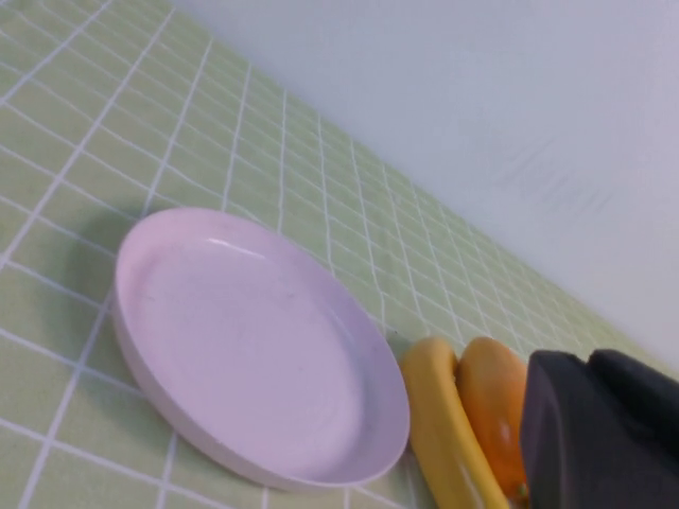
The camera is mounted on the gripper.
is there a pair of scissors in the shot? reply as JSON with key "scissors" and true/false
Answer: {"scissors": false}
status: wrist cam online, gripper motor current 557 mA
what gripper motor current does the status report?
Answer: 557 mA
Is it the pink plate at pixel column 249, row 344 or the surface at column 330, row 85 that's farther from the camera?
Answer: The surface at column 330, row 85
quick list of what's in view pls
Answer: pink plate, yellow banana-like item, orange fruit-like item, dark gripper part, gridded surface
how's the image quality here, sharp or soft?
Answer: a bit soft and blurry
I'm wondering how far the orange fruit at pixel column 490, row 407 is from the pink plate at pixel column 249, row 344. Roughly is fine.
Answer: 0.14 m
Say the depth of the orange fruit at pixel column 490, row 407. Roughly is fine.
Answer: 0.37 m
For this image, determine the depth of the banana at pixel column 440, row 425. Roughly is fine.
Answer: 0.36 m
